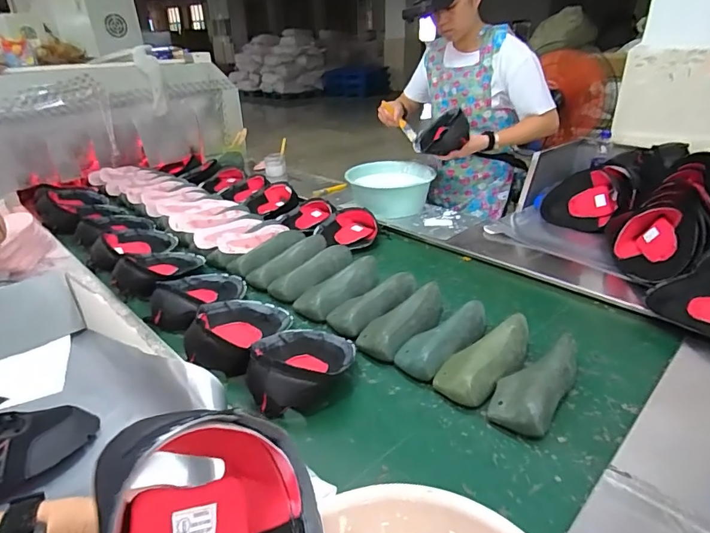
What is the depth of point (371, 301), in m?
0.999
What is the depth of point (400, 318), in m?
0.933
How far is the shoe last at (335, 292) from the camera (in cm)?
107.6
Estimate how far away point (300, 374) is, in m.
0.779
